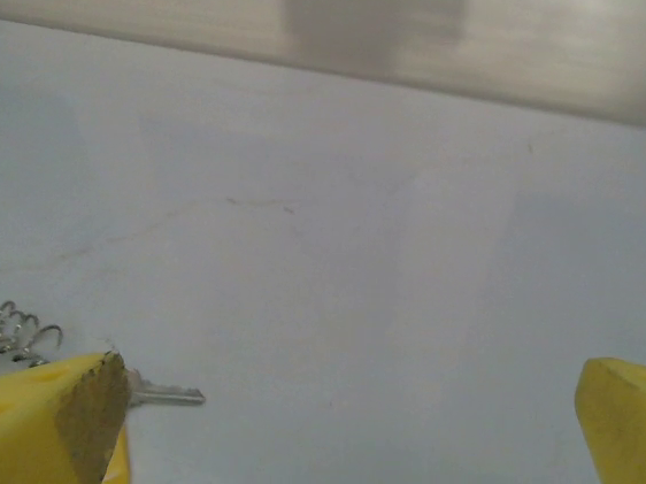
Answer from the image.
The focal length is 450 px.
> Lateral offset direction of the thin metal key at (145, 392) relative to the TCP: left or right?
Left
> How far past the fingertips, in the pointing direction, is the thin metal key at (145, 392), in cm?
~8.0 cm
